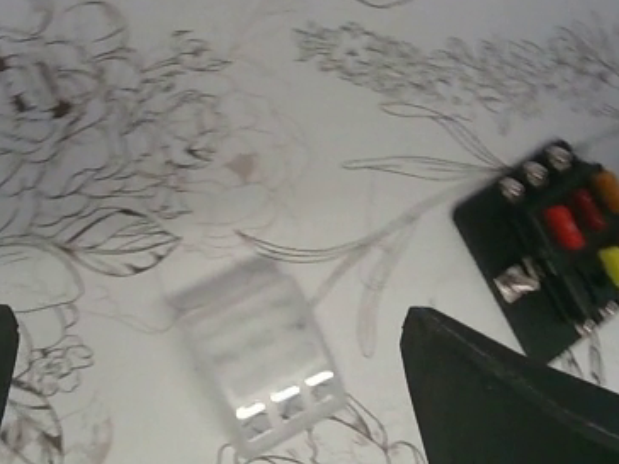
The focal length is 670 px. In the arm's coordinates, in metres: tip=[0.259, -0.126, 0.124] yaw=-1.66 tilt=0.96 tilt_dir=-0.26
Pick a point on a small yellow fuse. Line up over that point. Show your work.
Small yellow fuse: at (613, 257)
Spot straight below the gripper: (130, 301)
Gap right in the picture ≈ 0.206 m
Gap up in the picture ≈ 0.017 m
Picture right, in the arm's axes = (cos(yaw), sin(yaw)) = (cos(-1.66), sin(-1.66)) = (-0.089, -0.996)
Picture up, in the arm's axes = (-sin(yaw), cos(yaw)) = (0.996, -0.089)
Move = gap right × picture right + gap up × picture up = 0.206 × (-0.089, -0.996) + 0.017 × (0.996, -0.089) = (-0.001, -0.207) m
New position = tip + move = (0.259, -0.126) + (-0.001, -0.207) = (0.258, -0.333) m
Length of the move = √((-0.001)² + (-0.207)²) = 0.207 m
Lined up already (within 0.02 m)? 0.207 ≥ 0.02, so no
